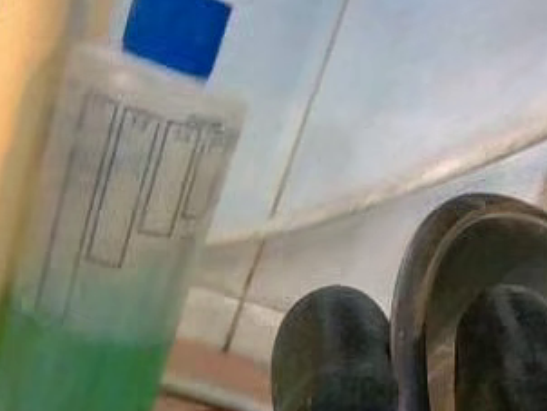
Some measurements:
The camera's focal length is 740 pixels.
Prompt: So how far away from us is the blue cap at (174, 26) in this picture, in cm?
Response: 24

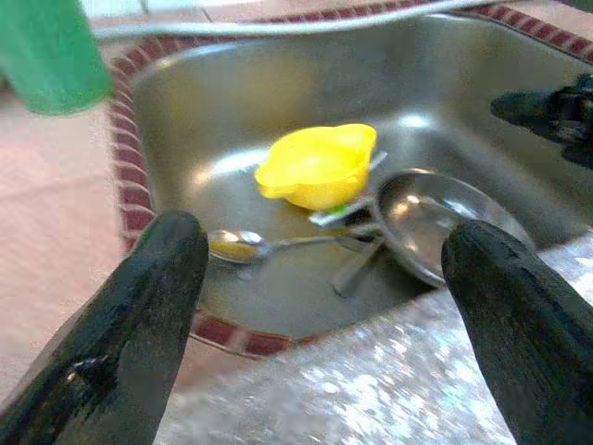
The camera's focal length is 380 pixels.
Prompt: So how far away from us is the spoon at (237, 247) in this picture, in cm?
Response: 35

